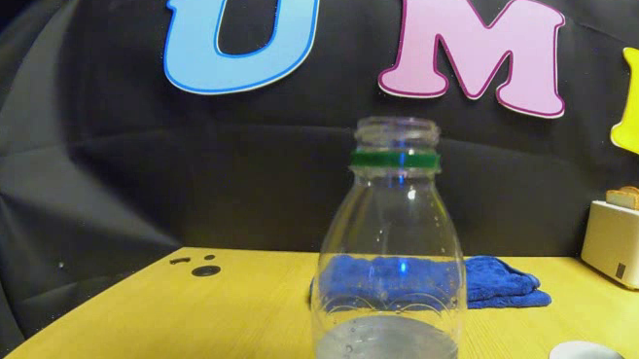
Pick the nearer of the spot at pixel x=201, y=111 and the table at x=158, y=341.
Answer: the table at x=158, y=341
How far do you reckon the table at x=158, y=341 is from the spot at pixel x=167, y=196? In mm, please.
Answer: The distance is about 336 millimetres.
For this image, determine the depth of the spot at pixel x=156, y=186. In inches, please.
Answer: Around 21.3 inches.
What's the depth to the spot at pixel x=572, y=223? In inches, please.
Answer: 18.7 inches from the camera.
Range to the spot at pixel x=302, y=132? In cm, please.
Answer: About 50.3 centimetres from the camera.
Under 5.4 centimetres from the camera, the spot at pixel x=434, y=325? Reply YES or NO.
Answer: NO
